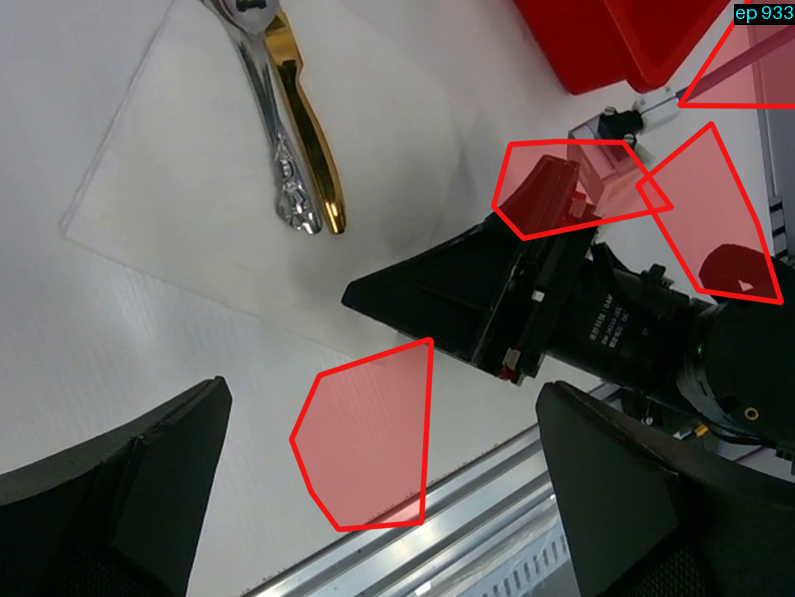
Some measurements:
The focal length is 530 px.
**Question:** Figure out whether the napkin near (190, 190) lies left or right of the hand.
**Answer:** I'd say left.

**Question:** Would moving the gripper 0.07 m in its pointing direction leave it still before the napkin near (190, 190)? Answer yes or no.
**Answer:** Yes

